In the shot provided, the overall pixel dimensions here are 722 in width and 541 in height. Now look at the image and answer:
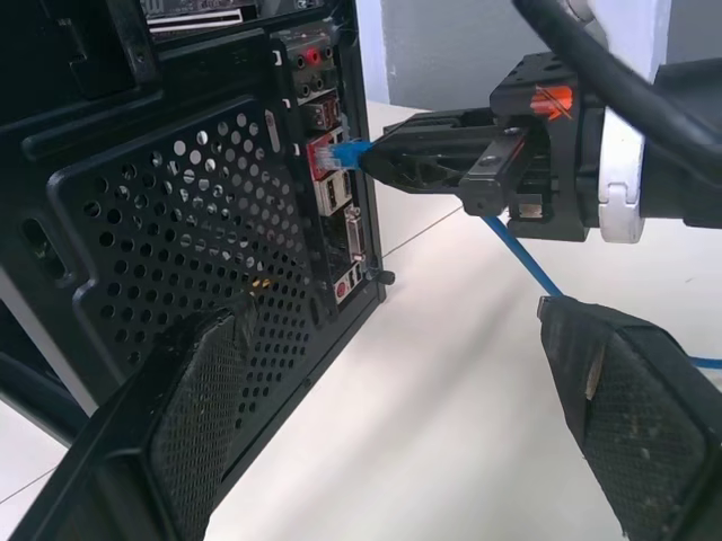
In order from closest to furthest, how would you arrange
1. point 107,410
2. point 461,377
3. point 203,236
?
point 107,410, point 203,236, point 461,377

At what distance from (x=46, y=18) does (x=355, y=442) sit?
0.210 meters

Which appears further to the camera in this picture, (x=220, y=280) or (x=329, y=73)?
(x=329, y=73)

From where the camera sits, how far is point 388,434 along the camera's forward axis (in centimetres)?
23.4

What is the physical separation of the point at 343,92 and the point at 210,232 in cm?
11.0

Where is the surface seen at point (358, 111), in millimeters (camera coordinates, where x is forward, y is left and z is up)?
(247, 2, 90)

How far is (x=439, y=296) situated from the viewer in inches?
12.63

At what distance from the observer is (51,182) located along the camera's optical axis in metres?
0.122

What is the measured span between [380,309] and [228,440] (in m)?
0.236

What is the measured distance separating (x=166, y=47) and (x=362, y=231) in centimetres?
15.8

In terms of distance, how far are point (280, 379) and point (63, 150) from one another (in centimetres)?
15.0

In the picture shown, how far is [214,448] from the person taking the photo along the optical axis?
0.257ft

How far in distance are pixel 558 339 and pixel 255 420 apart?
17.3 cm

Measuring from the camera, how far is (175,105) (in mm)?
149

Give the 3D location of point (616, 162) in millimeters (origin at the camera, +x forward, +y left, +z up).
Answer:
(128, -74, 32)

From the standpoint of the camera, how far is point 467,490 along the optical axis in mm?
203

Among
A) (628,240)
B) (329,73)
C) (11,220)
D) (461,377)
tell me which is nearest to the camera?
(11,220)

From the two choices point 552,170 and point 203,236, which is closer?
point 552,170

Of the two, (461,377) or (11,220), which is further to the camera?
(461,377)

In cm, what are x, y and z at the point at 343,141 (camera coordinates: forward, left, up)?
(24.4, 1.0, 7.2)

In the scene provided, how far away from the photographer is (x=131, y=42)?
0.130 m

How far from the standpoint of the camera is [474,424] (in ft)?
0.761

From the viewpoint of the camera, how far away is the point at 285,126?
0.198m
